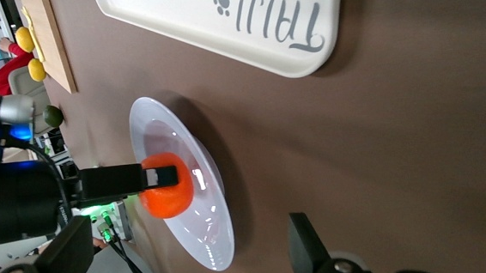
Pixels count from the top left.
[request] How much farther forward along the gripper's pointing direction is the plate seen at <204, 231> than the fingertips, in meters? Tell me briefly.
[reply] Looks like 0.225 m.
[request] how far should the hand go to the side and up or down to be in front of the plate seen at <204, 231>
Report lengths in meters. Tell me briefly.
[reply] Adjust 0.003 m to the right and 0.130 m down.
